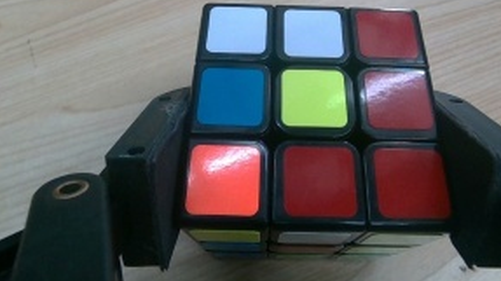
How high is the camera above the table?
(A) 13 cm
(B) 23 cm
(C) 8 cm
A
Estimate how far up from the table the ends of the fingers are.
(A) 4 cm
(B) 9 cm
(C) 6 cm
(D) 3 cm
D
